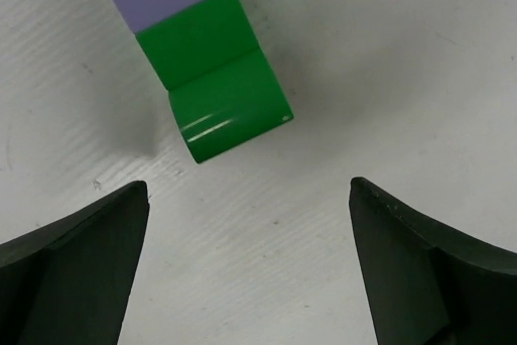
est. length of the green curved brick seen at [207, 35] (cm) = 3.0
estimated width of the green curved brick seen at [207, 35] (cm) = 1.9
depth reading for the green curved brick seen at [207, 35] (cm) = 11.7
